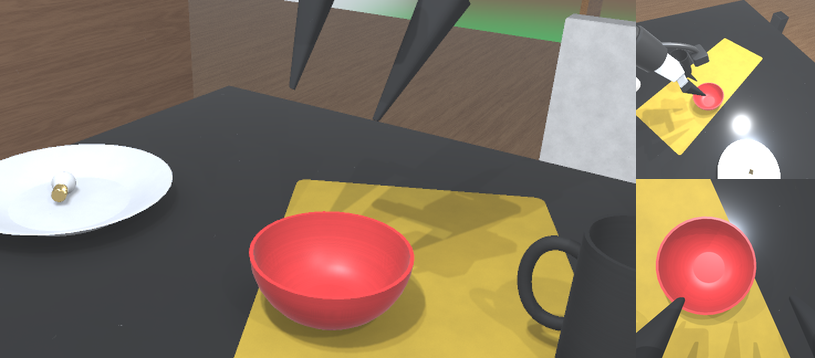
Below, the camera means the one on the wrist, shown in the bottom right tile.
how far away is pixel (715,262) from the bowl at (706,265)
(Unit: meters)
about 0.015 m
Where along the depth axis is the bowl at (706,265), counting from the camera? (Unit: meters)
about 0.254 m
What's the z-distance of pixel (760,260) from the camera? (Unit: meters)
about 0.266 m
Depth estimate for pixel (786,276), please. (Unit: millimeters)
about 267 mm
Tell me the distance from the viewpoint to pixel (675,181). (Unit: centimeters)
about 26.3 cm
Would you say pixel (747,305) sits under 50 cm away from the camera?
yes
